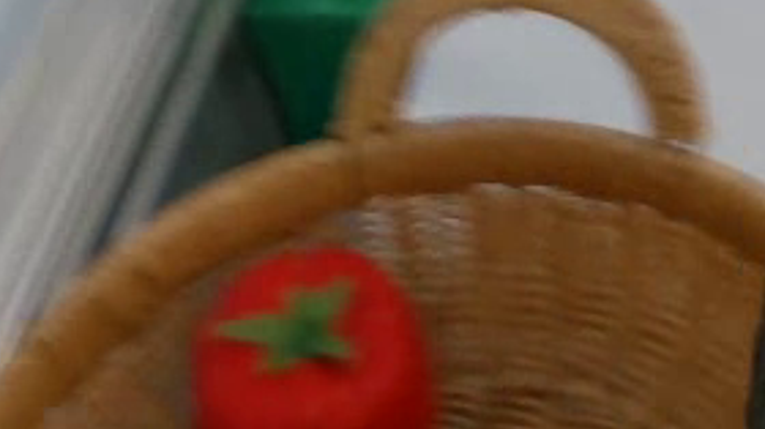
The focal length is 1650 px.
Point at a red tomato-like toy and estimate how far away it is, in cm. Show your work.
Pixel: (310, 351)
Opposite edges: (195, 392), (433, 392)
Size in the image = 433 - 195 = 238 px
True size ≈ 6.3 cm
Distance = focal length · true size / size in the image = 1650 · 6.3 / 238 = 43.7 cm
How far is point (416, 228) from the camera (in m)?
0.496
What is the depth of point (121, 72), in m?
0.688
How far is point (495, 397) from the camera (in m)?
0.501
